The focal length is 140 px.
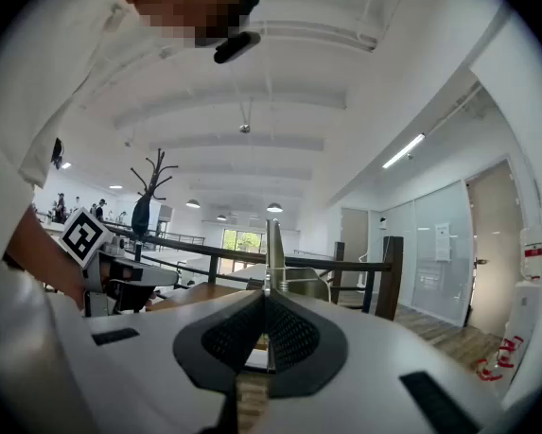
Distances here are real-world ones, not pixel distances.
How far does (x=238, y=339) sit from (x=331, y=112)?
11.721 ft

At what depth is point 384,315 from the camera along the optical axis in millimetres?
1050

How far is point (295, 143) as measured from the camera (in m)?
3.61

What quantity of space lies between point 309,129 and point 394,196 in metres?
2.81

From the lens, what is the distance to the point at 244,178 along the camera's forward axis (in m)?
5.44

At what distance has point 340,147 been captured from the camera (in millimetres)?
2439

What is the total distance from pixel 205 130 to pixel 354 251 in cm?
532.1

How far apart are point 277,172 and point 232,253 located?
13.913ft

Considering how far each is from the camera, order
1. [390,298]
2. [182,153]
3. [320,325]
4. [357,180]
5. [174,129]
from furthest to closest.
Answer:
1. [182,153]
2. [174,129]
3. [357,180]
4. [390,298]
5. [320,325]

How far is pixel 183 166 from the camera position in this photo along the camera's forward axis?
15.916 feet

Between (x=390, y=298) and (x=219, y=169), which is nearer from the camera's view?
(x=390, y=298)

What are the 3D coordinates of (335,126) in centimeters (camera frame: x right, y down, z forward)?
(141.2, -199.5, 269.3)

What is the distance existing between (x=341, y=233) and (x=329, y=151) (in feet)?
7.20

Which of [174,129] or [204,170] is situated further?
[204,170]

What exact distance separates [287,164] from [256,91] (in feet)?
8.58

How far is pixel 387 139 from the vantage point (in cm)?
115.9

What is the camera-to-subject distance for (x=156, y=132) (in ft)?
10.44

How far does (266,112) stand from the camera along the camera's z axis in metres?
2.75

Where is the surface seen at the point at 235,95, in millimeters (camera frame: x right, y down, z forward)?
(-667, -2322, 2191)

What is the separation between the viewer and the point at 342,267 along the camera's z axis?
1115mm

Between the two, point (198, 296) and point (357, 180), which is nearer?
point (198, 296)

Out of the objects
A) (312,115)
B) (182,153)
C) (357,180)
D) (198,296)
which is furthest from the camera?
(182,153)

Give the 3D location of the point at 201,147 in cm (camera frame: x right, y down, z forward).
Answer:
(-212.0, -217.7, 390.6)
